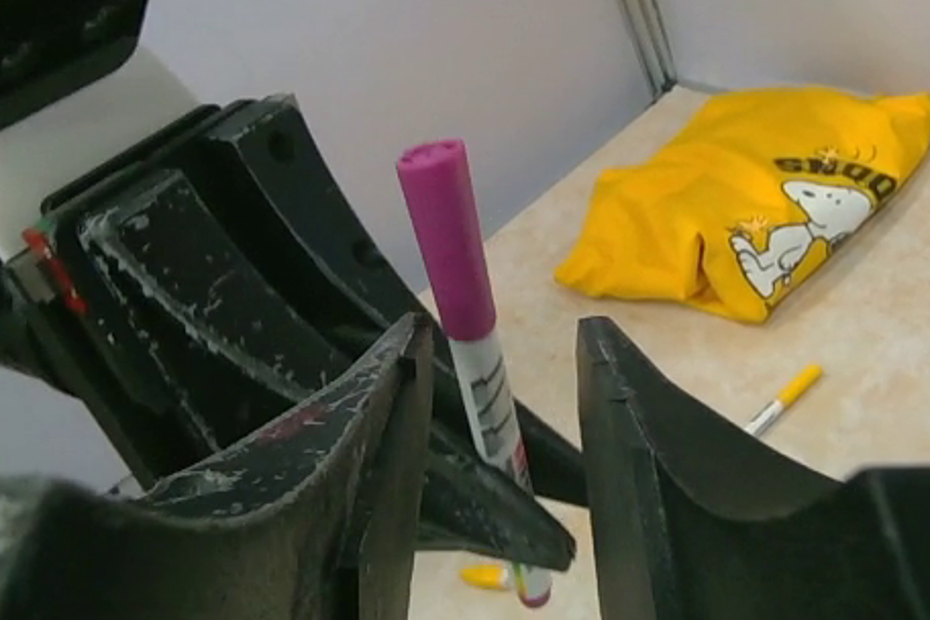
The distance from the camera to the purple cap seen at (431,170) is 13 centimeters.
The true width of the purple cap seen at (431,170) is 1 centimeter.
